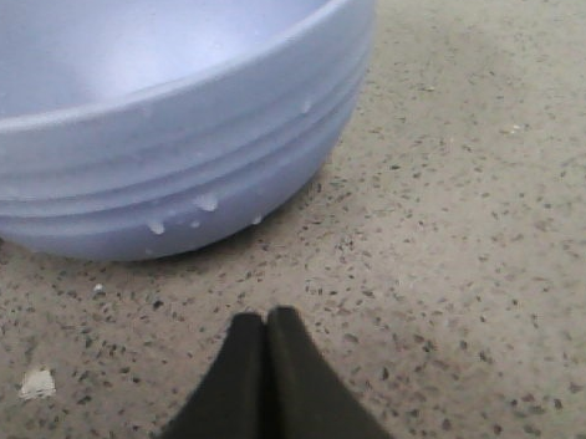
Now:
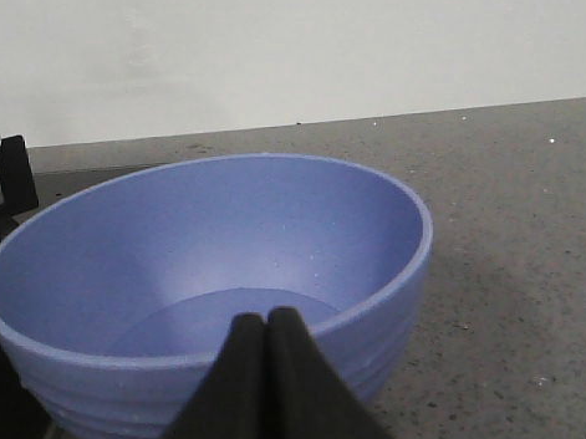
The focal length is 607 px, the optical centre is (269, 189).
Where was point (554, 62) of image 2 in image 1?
out of view
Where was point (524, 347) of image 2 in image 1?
[495, 100]
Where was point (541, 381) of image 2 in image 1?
[514, 129]
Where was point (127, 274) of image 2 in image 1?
[47, 72]
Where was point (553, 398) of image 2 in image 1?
[525, 144]
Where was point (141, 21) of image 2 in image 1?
out of view
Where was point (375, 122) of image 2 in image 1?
out of view
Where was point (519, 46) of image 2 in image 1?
out of view
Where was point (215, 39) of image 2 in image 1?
out of view
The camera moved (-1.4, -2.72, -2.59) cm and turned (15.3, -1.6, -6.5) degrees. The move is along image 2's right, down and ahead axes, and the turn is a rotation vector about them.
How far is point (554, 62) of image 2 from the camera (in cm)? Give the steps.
Same point in image 1: out of view, so can't triangulate
Estimated depth ~ 58.8 cm
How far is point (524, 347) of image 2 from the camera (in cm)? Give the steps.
Same point in image 1: (495, 100)
Lens distortion: small
With the camera's turn undone = (495, 100) rotated by (-15.3, 1.6, 6.5) degrees = (515, 290)
Shift in y = 290 - 347 = -57 px
Pixels from centre = 290 - 189 = 101 px
Depth = (focal length * move down - pixels from centre * move ahead) / shift = (607 * (-2.72) - 101 * (-2.59)) / (-57) = (-1651.04 - (-261.59)) / (-57) = -1389.45 / (-57) = 24.4 cm
